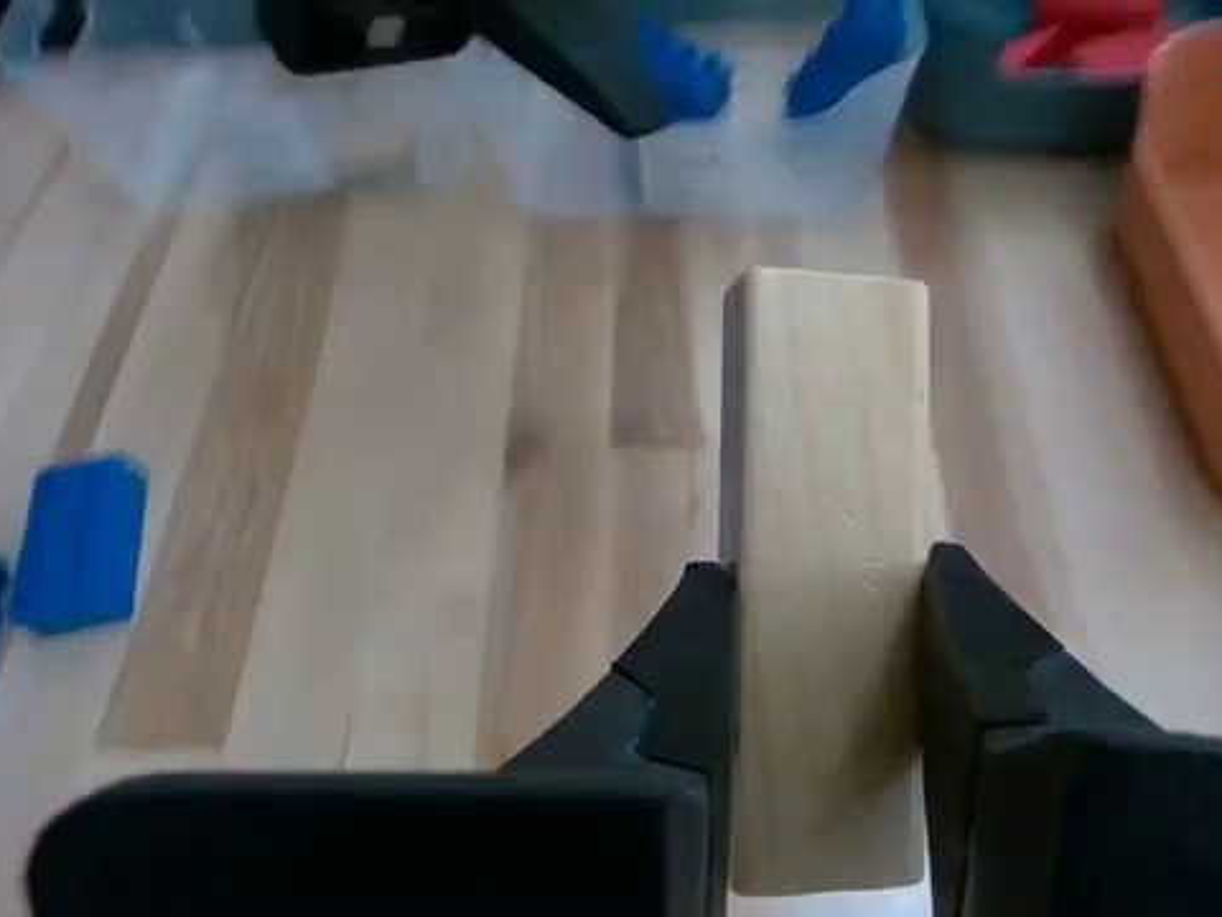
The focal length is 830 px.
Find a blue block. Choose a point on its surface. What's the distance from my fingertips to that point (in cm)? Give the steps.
Where the fingertips would meet: pixel (778, 607), depth: about 10.9 cm
Blue block: pixel (87, 505), depth: about 30.7 cm
Forward = object depth - fingertip depth = 30.7 - 10.9 = 19.8 cm
Right of the fingertips: about -23.8 cm
Down from the fingertips: about -0.4 cm
Total distance = sqrt(forward^2 + right^2 + down^2) = sqrt(19.8^2 + (-23.8)^2 + (-0.4)^2) = 31.0 cm
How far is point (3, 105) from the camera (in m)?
0.460
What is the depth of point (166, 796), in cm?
3.7
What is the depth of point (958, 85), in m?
0.385
